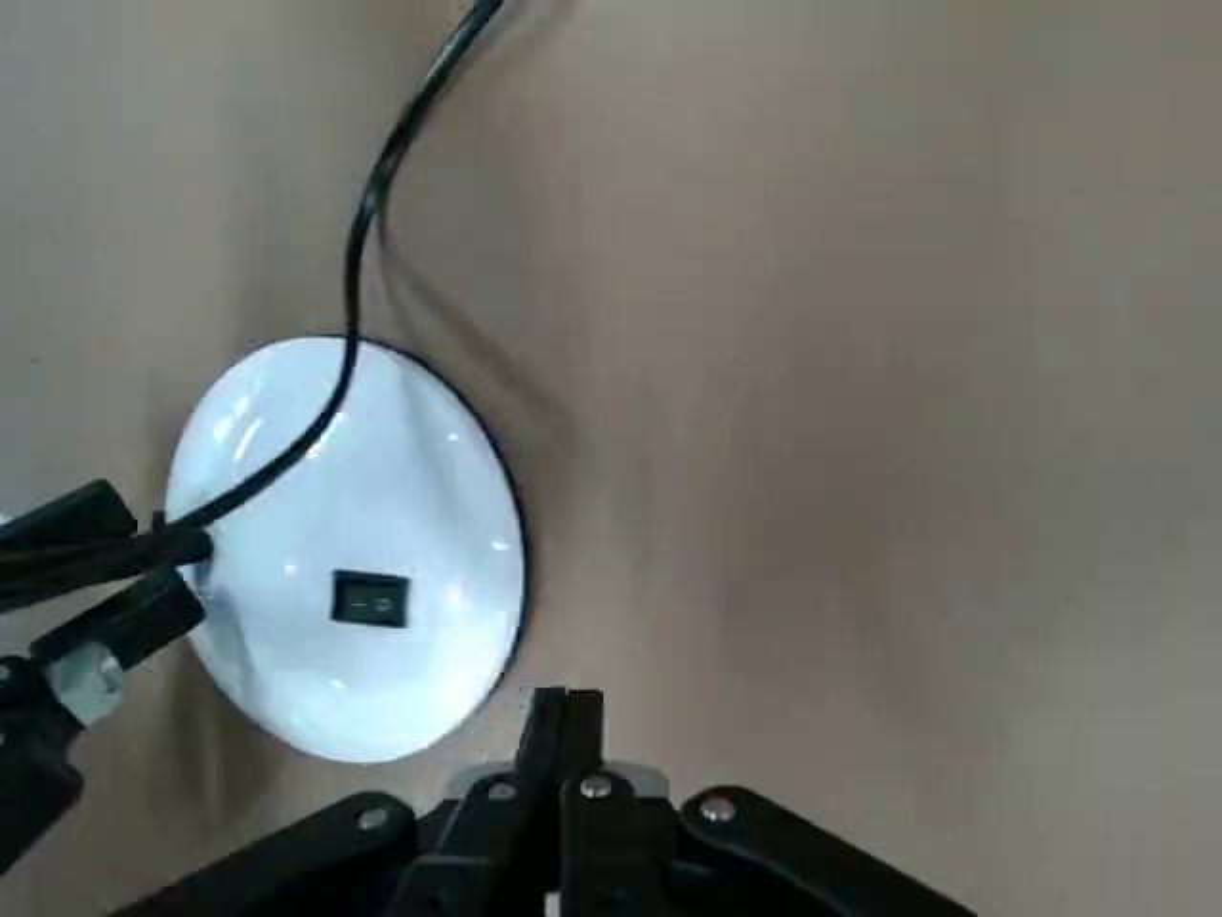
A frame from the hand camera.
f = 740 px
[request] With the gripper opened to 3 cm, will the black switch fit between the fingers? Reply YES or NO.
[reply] YES
